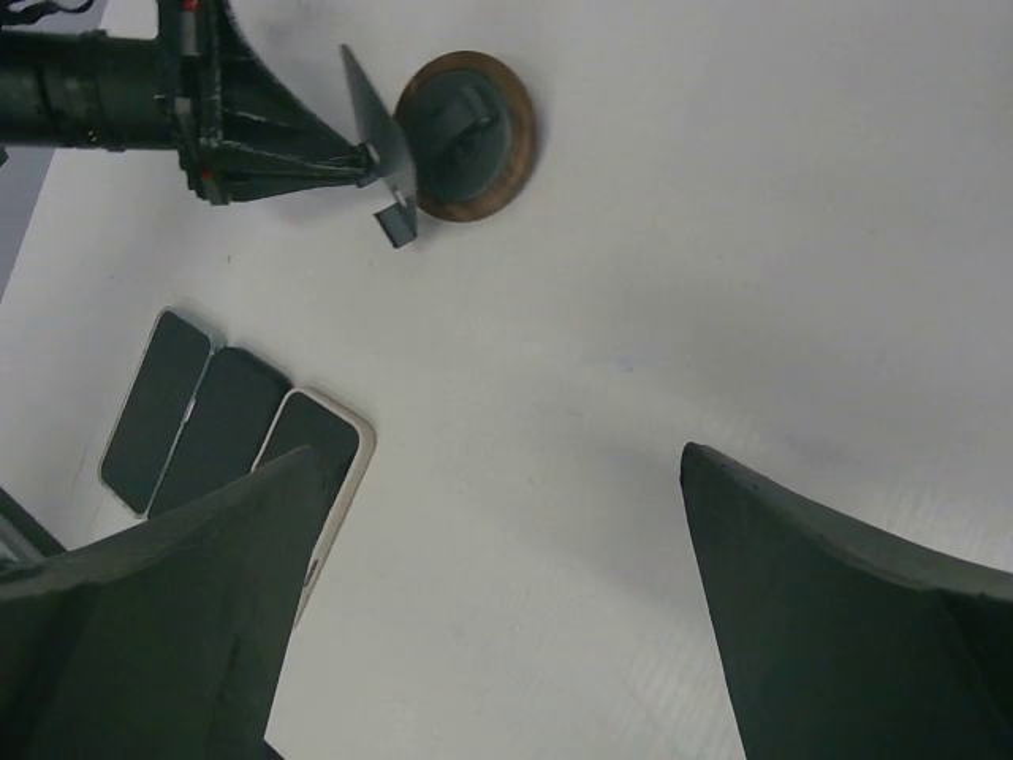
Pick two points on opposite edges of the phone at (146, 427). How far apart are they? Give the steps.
Real span ~ 14.6 cm
Edges: (118, 496), (192, 321)
Apparent span = sqrt((192 - 118)**2 + (496 - 321)**2) = 190 px
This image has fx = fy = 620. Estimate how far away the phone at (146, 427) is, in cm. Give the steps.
Distance from the camera = focal length * real span / apparent span = 620 * 14.6 / 190 = 47.6 cm
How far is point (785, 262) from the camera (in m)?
0.29
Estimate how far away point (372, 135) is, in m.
0.35
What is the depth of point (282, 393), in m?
0.41
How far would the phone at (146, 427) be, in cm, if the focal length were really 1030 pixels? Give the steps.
Distance from the camera = focal length * real span / apparent span = 1030 * 14.6 / 190 = 79.1 cm
